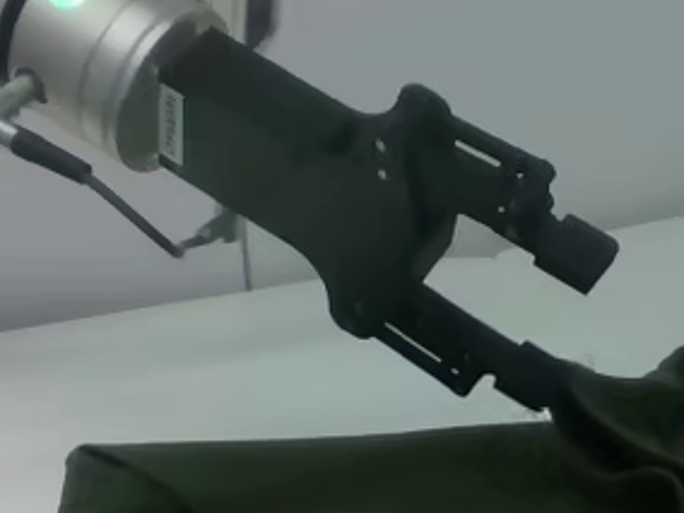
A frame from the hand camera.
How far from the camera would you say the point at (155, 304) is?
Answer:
It's about 92.0cm away.
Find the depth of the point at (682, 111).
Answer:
Its depth is about 106.1cm.
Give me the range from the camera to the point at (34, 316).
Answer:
The depth is 89.5cm.
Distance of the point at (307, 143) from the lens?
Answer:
That's 44.1cm.
